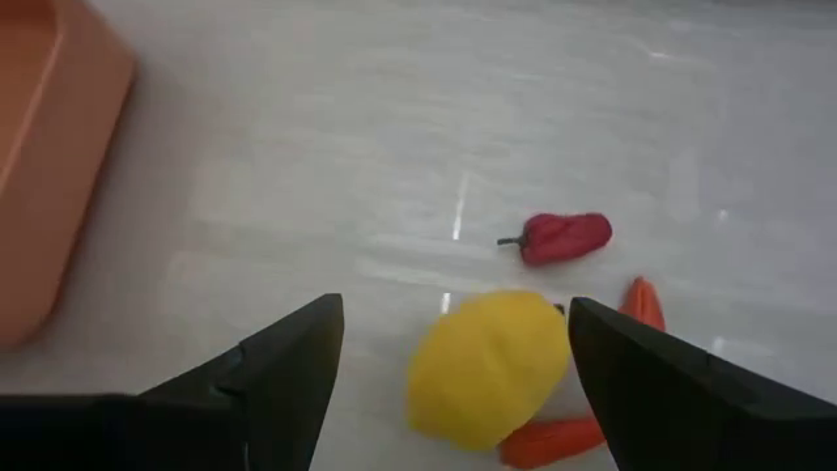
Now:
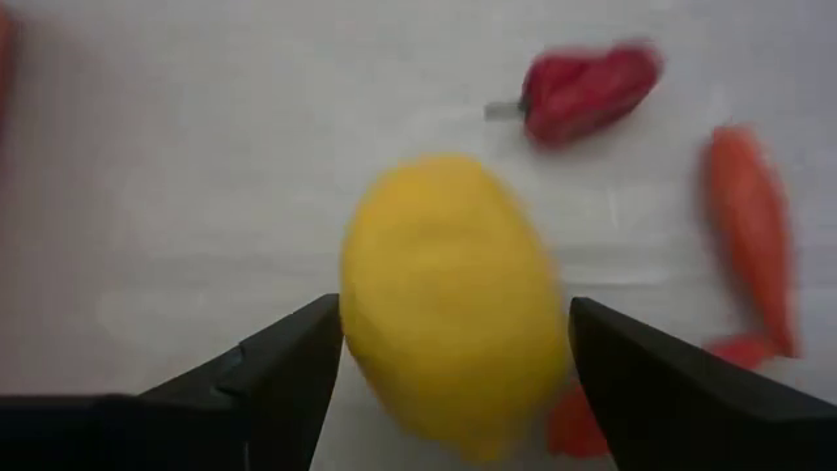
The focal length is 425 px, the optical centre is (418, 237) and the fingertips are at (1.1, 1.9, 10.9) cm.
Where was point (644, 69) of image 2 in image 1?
[601, 232]
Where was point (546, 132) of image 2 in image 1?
[531, 258]
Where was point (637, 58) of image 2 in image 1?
[598, 223]
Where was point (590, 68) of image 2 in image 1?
[567, 225]
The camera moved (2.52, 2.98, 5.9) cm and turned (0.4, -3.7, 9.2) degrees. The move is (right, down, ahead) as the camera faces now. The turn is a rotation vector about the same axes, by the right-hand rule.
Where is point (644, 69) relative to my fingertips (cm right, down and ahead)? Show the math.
Same point in image 1: (601, 232)
Lens distortion: small
With the camera's turn undone = (601, 232) rotated by (-0.4, 3.7, -9.2) degrees = (631, 203)
Shift in y = 203 − 69 = 134 px
Pixels from centre = 203 − 237 = -34 px
Depth = (focal length × move down − pixels from centre × move ahead) ÷ shift = (425 × 2.98 − (-34) × 5.9) ÷ 134 = (1266.5 − (-200.6)) ÷ 134 = 1467.1 ÷ 134 = 10.9 cm
Right of the camera = (x − centre x) × depth ÷ focal length = (644 − 418) × 10.9 ÷ 425 = 5.8 cm
Down from the camera = (y − centre y) × depth ÷ focal length = (69 − 237) × 10.9 ÷ 425 = -4.3 cm
From the fingertips = (right, down, depth) − fingertips = (5.8, -4.3, 10.9) − (1.1, 1.9, 10.9) = (4.7, -6.2, 0.0) cm
Would the fingertips close on that exact spot? no
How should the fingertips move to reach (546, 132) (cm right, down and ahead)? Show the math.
Same point in image 1: (531, 258)
Lens distortion: small
With the camera's turn undone = (531, 258) rotated by (-0.4, 3.7, -9.2) degrees = (563, 240)
Shift in y = 240 − 132 = 108 px
Pixels from centre = 240 − 237 = 3 px
Depth = (focal length × move down − pixels from centre × move ahead) ÷ shift = (425 × 2.98 − 3 × 5.9) ÷ 108 = (1266.5 − 17.7) ÷ 108 = 1248.8 ÷ 108 = 11.6 cm
Right of the camera = (x − centre x) × depth ÷ focal length = (546 − 418) × 11.6 ÷ 425 = 3.5 cm
Down from the camera = (y − centre y) × depth ÷ focal length = (132 − 237) × 11.6 ÷ 425 = -2.9 cm
From the fingertips = (right, down, depth) − fingertips = (3.5, -2.9, 11.6) − (1.1, 1.9, 10.9) = (2.4, -4.8, 0.7) cm
Would the fingertips close on that exact spot? no
